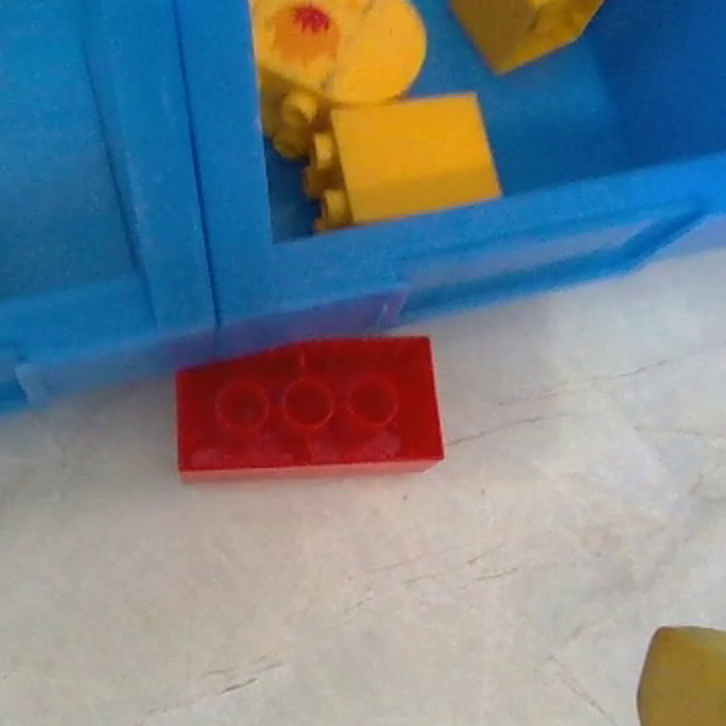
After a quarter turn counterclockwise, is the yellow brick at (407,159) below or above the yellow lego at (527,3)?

below

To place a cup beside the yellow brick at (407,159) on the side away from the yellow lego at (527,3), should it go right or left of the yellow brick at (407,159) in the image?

left

